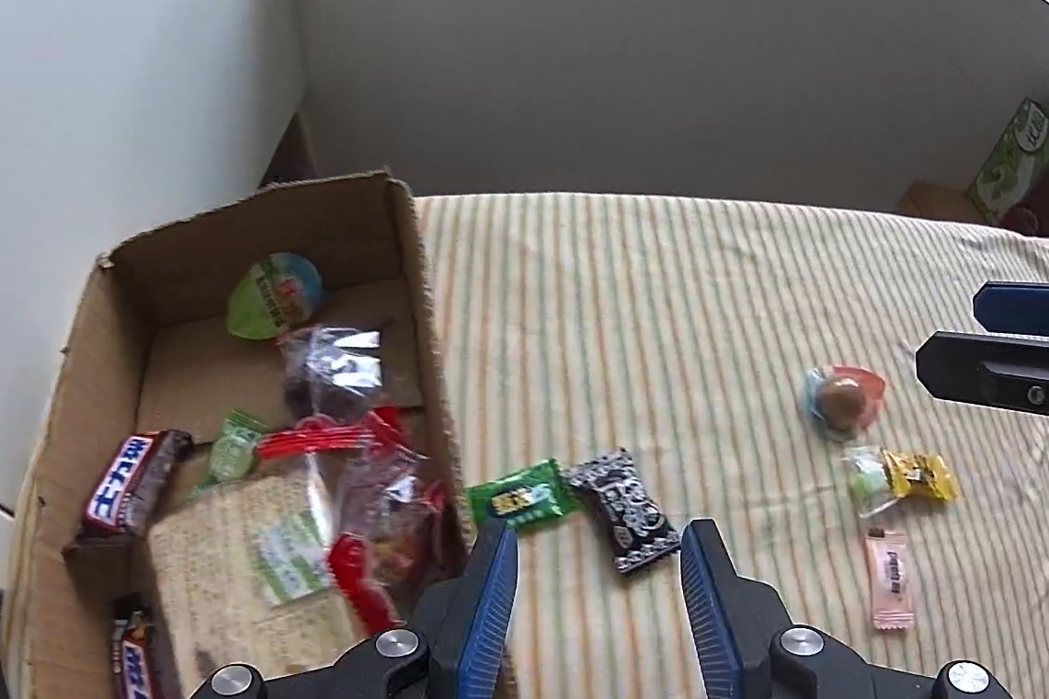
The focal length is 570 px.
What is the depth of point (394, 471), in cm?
16.9
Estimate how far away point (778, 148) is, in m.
0.761
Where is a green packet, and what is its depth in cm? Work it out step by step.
Pixel: (525, 498)
Edges: (512, 473), (530, 526)
Size in the image = sqrt((530 - 512)^2 + (526 - 473)^2) = 56 px
Physical size: about 2.3 cm
Depth = focal length * physical size / size in the image = 570 * 2.3 / 56 = 23.4 cm
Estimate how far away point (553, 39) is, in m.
0.588
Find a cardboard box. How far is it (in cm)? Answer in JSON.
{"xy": [152, 357], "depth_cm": 22.3}
